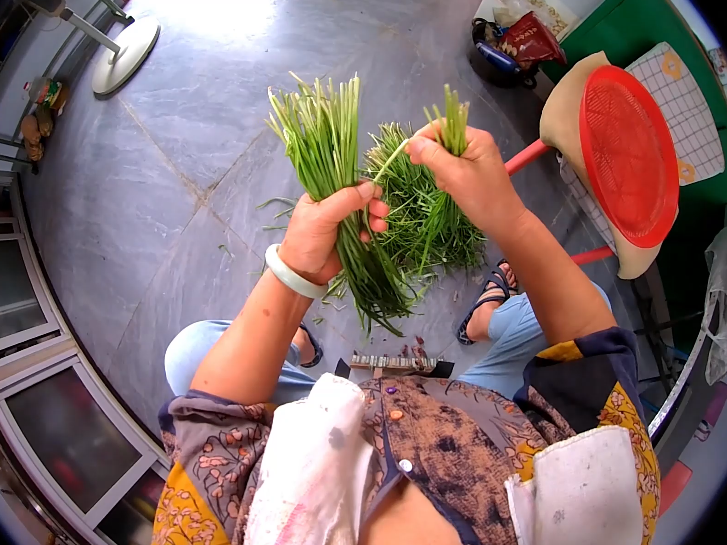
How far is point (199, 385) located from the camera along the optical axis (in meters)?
0.24

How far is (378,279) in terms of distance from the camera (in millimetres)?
321

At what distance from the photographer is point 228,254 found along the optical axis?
2.357 ft

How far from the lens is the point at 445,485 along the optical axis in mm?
161

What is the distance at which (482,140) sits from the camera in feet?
0.69

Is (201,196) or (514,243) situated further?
(201,196)

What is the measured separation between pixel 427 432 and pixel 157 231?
0.89 meters

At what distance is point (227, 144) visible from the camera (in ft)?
2.23

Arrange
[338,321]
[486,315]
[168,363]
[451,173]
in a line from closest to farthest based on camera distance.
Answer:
1. [451,173]
2. [168,363]
3. [486,315]
4. [338,321]

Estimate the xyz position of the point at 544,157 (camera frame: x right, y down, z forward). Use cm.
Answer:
(58.9, -36.2, 71.3)

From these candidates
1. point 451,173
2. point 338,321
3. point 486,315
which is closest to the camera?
point 451,173

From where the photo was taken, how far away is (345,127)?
23.3 centimetres

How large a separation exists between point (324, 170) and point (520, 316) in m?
0.36

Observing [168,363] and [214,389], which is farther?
[168,363]

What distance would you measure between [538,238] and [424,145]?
5.36 inches

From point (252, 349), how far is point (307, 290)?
8.2 centimetres

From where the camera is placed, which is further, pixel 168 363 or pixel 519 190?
pixel 519 190

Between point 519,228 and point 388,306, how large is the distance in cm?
19.0

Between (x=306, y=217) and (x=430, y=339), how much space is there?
23.63 inches

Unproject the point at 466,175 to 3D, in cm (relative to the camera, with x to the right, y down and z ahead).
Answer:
(8.7, -7.9, 21.4)

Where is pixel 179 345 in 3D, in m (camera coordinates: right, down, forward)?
(-0.229, 0.094, 0.293)

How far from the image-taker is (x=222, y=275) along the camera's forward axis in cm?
72.1

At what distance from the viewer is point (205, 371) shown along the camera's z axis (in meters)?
0.25
